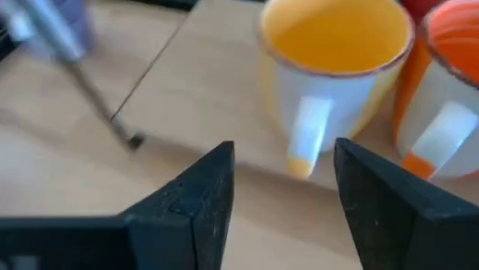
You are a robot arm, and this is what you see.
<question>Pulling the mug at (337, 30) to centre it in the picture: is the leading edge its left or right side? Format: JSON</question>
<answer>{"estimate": "left"}</answer>
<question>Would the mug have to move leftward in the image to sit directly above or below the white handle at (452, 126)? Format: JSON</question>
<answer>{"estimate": "no"}</answer>
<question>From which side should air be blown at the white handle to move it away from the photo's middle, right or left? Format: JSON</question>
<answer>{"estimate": "left"}</answer>
